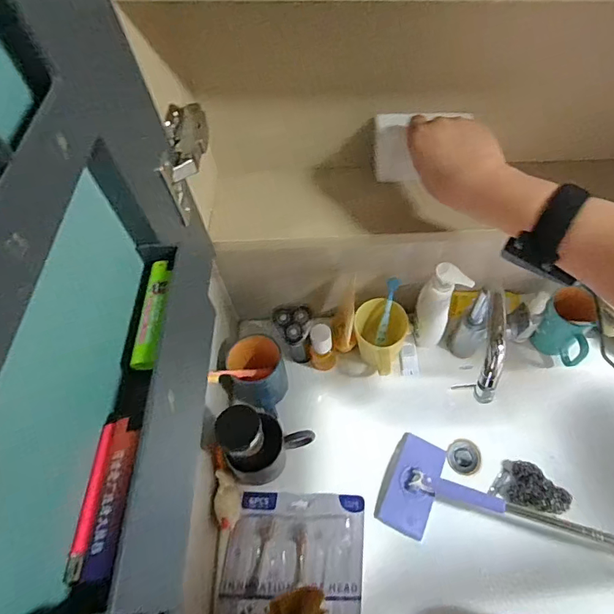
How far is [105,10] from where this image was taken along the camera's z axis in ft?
0.896

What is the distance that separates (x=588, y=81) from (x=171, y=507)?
75.5 centimetres

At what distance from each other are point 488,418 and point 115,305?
2.370ft

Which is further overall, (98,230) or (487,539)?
(487,539)

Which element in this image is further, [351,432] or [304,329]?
[351,432]

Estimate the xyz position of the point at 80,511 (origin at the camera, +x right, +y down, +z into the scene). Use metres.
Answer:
(-0.111, 0.102, 0.256)

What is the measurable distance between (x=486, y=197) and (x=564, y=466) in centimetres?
62.9

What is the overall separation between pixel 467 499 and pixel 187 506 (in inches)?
22.54

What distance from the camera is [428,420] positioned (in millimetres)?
825

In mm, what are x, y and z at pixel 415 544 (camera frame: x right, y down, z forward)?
(180, 379, 731)

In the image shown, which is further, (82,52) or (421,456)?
(421,456)

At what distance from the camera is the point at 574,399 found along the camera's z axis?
72.6cm

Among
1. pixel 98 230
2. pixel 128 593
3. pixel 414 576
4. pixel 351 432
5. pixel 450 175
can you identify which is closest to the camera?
pixel 128 593

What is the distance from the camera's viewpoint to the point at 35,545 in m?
0.223

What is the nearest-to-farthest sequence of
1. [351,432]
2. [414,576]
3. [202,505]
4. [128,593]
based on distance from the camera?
1. [128,593]
2. [202,505]
3. [414,576]
4. [351,432]

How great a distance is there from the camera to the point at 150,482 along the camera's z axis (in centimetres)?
26.5

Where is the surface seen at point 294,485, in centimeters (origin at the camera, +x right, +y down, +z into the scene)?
(-1.2, 28.2, 75.4)

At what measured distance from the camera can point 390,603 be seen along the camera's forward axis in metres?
0.675

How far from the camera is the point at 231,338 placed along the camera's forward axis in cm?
78.2

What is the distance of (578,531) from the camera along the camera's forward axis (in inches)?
25.70

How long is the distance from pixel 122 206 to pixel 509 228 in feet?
0.928

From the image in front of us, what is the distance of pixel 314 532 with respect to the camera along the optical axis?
659 millimetres

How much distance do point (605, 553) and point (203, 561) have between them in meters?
0.560
